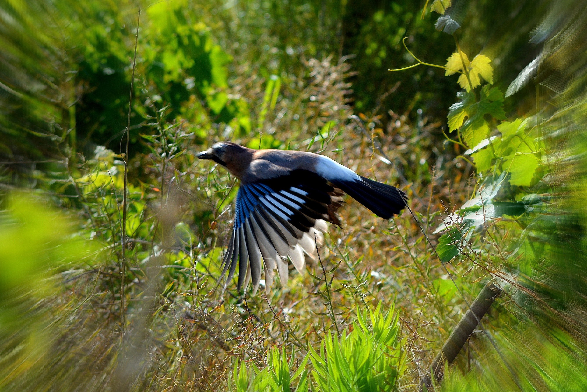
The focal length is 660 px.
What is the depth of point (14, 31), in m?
0.75
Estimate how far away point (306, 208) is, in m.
1.12
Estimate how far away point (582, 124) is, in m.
0.68
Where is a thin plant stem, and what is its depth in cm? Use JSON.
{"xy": [125, 187], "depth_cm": 86.0}
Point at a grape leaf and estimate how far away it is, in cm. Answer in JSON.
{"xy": [476, 113], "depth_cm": 92.2}
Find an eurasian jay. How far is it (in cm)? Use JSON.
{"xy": [289, 207], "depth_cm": 113.3}
